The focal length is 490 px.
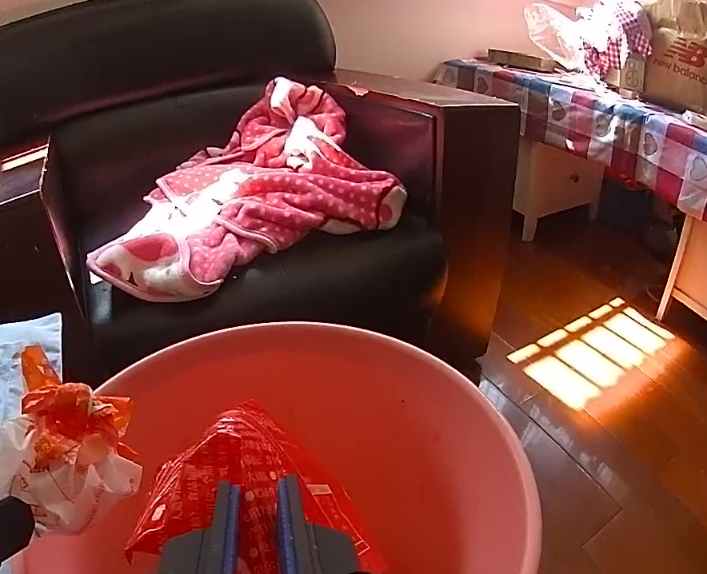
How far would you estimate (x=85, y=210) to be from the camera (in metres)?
0.86

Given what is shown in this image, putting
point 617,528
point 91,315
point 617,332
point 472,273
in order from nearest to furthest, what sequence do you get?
point 91,315
point 617,528
point 472,273
point 617,332

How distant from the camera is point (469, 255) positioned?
2.812ft

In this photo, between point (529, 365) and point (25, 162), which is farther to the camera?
point (529, 365)

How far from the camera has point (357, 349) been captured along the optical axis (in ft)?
0.88

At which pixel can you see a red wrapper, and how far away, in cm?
[245, 471], 11.4 cm

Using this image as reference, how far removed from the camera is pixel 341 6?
1.28m

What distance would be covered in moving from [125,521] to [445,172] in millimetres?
659

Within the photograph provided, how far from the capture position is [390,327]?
778mm

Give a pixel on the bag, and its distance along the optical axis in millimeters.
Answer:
[69,463], 131 millimeters

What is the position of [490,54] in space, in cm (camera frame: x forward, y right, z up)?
(160.9, 52.7, 84.8)

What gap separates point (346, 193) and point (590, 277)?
96.8cm

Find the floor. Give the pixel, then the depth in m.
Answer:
[653,479], 0.755 m

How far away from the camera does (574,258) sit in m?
1.47

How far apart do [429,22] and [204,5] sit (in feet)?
2.63

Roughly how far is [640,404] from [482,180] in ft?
1.96

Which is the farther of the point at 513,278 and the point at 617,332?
the point at 513,278

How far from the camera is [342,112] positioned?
0.92 metres

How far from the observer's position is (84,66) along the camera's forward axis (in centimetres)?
85.1

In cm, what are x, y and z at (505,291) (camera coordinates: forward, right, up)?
(128.7, 41.2, -0.2)
